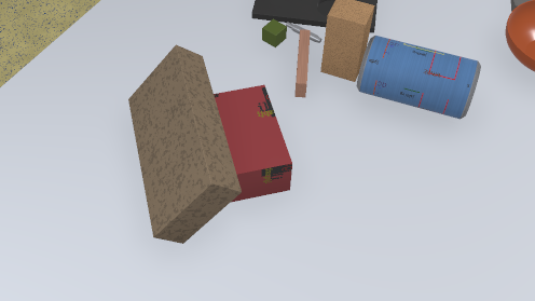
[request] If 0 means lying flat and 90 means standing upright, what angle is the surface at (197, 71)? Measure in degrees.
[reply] 40
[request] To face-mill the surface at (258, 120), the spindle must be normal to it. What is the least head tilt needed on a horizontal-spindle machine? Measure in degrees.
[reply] 90
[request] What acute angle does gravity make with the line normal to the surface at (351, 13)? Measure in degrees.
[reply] 0
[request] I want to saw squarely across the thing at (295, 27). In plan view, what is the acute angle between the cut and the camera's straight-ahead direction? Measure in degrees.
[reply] 37
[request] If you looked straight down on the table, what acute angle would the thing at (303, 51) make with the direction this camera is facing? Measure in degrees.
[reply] 3
